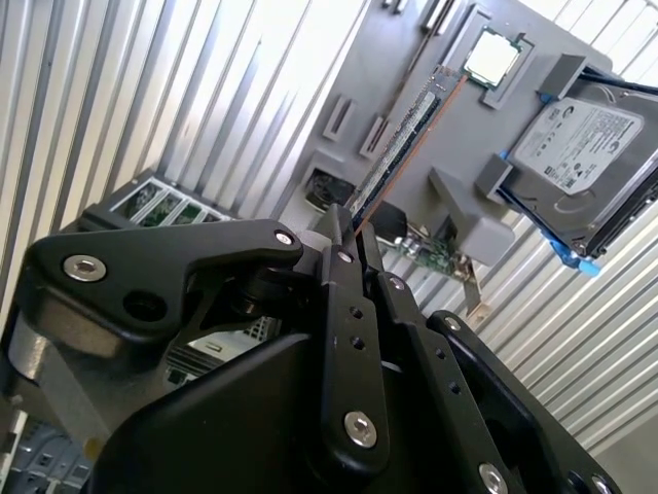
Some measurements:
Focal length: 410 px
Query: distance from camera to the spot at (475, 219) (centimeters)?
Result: Around 26.7 centimeters.
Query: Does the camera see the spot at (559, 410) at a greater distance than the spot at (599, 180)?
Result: Yes.
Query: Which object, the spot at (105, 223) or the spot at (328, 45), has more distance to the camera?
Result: The spot at (328, 45).
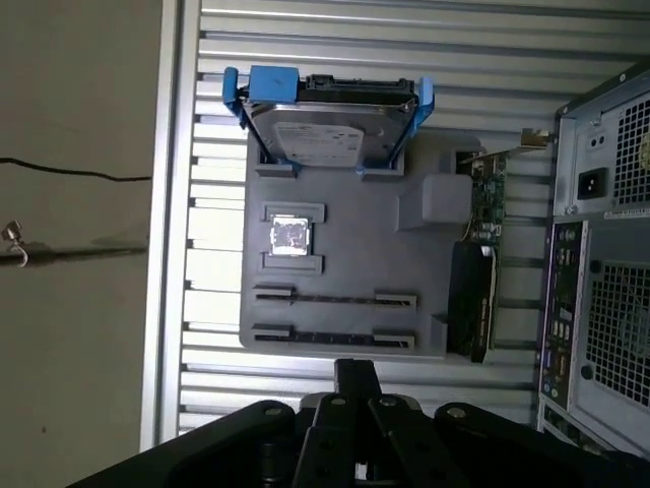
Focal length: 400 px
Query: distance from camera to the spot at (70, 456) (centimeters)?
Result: Around 120.5 centimeters.
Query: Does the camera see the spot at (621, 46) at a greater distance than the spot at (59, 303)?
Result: No.
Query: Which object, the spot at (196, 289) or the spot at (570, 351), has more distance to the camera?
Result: The spot at (196, 289).
